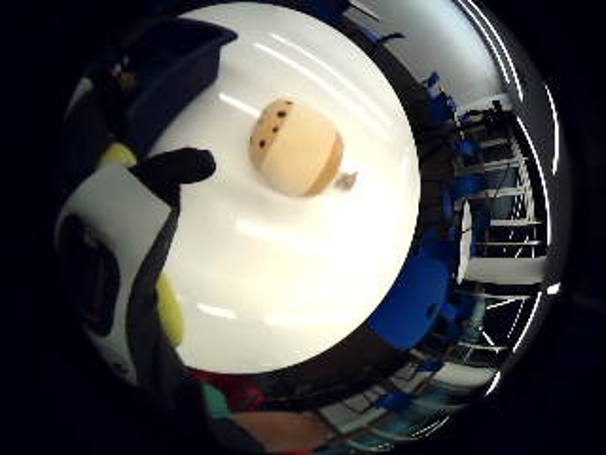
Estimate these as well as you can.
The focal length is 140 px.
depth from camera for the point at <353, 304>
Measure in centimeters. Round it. 29
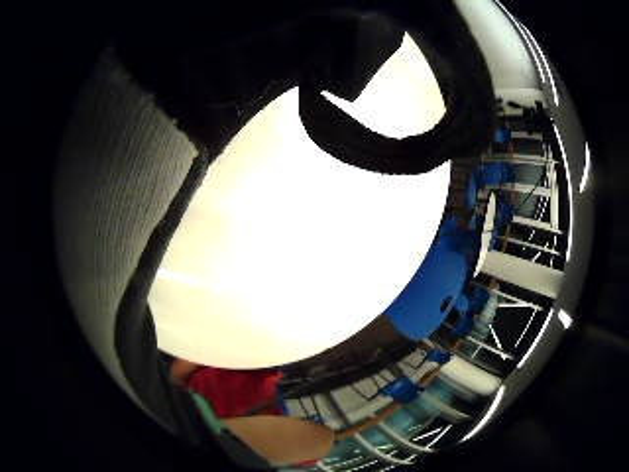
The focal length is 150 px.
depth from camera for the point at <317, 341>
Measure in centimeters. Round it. 27
